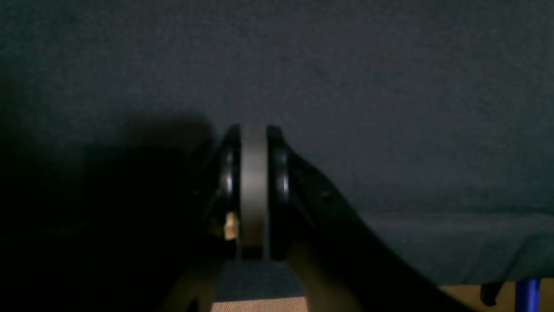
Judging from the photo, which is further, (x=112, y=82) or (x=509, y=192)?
(x=509, y=192)

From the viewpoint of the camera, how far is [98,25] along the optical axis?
12.1 centimetres

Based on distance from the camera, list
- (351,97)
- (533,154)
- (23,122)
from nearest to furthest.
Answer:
(23,122)
(351,97)
(533,154)

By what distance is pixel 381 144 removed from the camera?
17.9 centimetres

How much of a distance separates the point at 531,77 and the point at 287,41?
162mm

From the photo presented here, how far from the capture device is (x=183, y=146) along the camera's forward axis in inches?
5.67

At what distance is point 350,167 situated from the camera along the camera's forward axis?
17.7 cm

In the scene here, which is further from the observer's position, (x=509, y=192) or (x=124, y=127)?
(x=509, y=192)

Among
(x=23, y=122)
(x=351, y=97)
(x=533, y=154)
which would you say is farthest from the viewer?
(x=533, y=154)

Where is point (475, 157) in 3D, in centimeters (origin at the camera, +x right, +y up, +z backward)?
(12.6, -0.2, -20.6)

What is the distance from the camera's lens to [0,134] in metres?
0.119

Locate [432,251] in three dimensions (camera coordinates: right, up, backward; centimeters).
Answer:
(10.4, -6.4, -21.2)

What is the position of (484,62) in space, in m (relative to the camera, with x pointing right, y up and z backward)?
(0.118, 0.053, -0.188)

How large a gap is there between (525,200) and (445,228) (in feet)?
0.247

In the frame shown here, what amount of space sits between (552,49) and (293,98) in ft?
0.562

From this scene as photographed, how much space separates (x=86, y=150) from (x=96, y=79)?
3.1cm

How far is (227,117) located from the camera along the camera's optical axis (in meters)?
0.147

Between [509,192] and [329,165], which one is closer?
[329,165]

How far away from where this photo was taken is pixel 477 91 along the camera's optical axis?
7.54 inches

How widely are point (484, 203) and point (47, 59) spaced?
0.263 meters

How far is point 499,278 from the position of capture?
24.3cm

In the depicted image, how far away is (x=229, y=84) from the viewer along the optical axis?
0.144 meters

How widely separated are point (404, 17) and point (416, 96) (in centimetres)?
4.1
